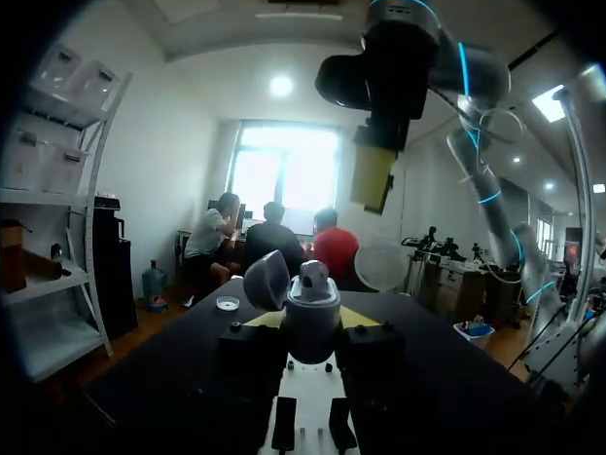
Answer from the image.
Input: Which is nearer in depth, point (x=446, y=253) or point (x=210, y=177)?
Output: point (x=446, y=253)
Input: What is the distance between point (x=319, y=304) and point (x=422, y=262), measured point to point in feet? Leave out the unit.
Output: 7.8
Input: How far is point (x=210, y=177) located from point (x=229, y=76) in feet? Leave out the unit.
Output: 5.1
